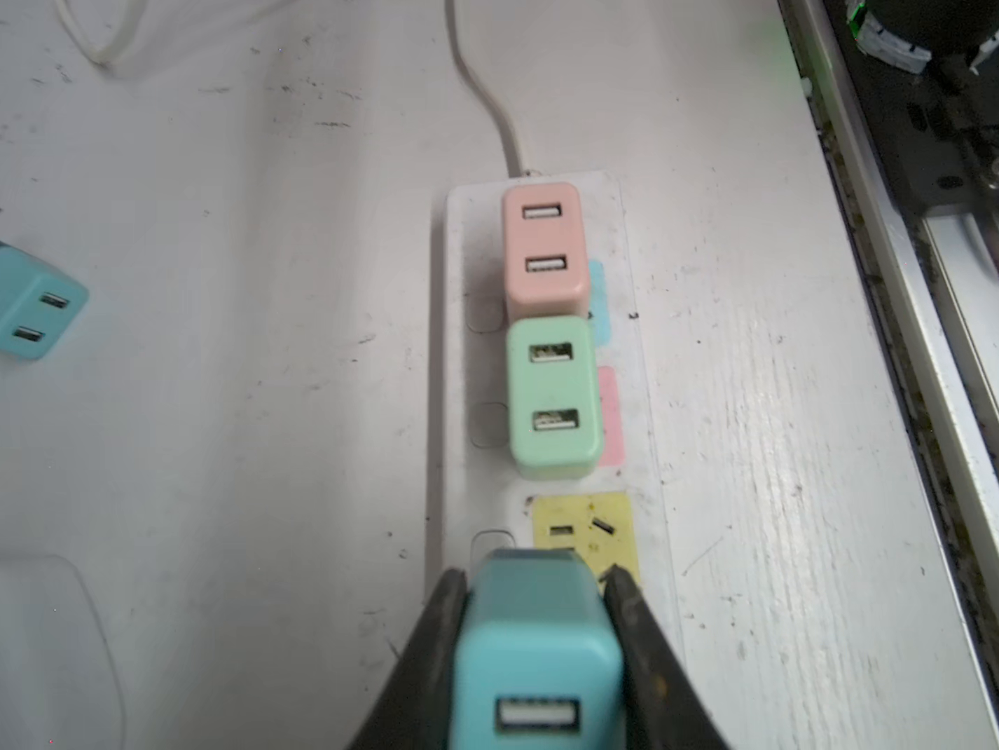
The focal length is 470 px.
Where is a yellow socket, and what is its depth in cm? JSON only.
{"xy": [583, 528], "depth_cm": 16.1}
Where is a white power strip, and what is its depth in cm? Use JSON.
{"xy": [455, 376], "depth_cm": 18.4}
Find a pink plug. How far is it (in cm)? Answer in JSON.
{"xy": [544, 252], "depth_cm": 14.4}
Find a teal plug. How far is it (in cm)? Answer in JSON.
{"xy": [535, 644], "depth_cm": 6.7}
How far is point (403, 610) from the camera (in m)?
0.186
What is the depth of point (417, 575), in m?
0.190
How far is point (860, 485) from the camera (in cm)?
18.5
